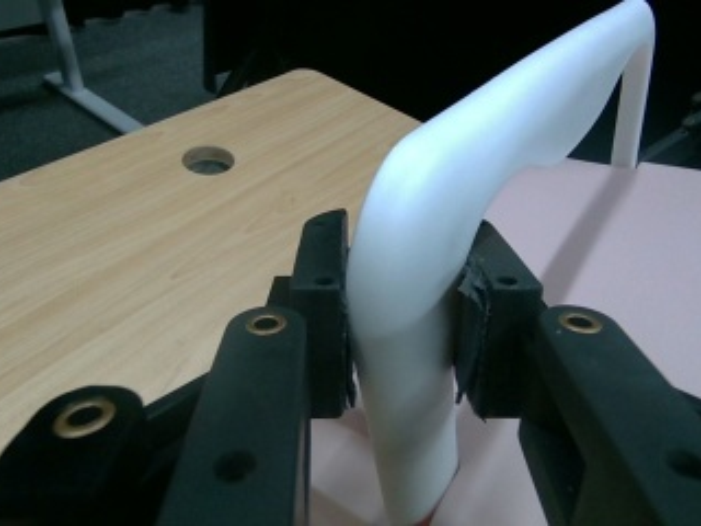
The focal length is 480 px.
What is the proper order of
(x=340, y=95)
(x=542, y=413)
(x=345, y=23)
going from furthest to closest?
(x=345, y=23), (x=340, y=95), (x=542, y=413)

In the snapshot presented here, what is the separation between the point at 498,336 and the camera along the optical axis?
0.269 feet

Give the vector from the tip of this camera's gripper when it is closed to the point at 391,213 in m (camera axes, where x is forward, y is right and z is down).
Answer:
(-0.022, 0.000, -0.004)

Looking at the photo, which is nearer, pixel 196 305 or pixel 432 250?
pixel 432 250

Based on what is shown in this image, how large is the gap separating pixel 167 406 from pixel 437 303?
0.050 m

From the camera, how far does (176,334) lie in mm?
329

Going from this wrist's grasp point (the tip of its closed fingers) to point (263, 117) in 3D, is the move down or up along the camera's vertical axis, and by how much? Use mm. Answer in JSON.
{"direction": "up", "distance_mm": 162}

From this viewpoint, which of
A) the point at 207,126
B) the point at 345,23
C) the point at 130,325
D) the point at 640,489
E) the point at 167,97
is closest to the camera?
the point at 640,489

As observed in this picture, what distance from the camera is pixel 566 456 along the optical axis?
71 millimetres

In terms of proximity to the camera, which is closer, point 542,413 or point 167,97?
point 542,413

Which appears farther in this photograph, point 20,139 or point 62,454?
point 20,139

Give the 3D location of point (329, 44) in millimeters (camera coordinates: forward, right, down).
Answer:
(1227, -53, -563)

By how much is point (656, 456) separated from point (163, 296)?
1.125 ft

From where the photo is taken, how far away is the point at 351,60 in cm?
119.0

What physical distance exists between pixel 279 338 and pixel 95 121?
71.45 inches

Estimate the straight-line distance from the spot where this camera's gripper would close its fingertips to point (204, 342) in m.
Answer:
0.251

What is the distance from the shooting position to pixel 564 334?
0.238ft

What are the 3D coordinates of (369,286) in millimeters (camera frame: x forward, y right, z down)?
(87, 3, 4)

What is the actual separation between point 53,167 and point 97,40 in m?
1.971

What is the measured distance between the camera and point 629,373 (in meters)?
0.064

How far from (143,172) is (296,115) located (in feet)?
0.643

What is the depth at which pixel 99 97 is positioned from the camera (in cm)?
164.5

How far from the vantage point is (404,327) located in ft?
0.292

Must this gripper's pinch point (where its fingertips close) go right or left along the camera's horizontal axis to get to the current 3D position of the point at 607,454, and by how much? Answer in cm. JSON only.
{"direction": "right", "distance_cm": 2.3}

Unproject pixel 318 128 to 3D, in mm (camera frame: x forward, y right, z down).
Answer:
(550, -36, -155)

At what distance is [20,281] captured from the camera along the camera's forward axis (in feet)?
1.113
